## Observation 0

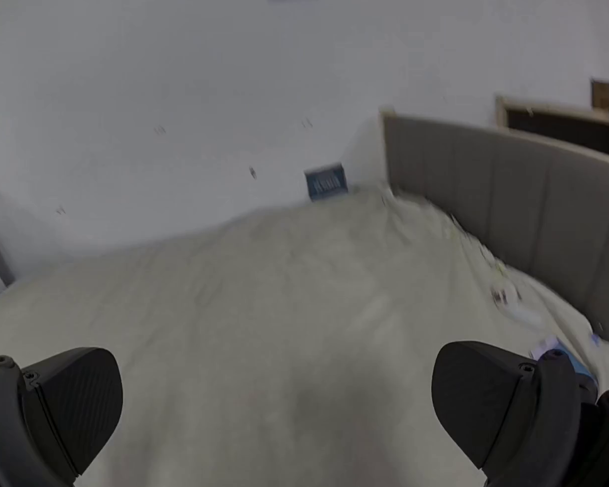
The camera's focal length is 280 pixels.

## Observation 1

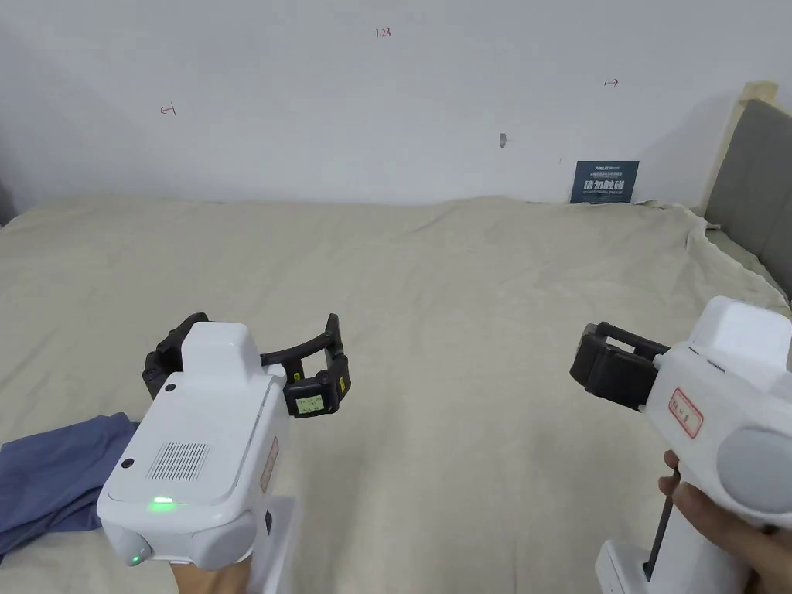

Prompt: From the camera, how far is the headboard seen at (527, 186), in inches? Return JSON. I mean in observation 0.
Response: {"answer_in": 19}

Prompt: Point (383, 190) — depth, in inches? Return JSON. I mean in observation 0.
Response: {"answer_in": 43}

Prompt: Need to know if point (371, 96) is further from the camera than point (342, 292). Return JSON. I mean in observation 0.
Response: {"answer": true}

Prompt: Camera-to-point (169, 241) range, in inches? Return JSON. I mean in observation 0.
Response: {"answer_in": 44}

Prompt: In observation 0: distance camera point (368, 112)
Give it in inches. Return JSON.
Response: {"answer_in": 45}

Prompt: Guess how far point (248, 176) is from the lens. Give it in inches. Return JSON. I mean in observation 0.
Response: {"answer_in": 46}

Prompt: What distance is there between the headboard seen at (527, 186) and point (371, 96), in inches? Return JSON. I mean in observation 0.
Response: {"answer_in": 34}

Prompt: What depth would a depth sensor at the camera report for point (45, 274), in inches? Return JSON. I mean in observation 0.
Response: {"answer_in": 39}

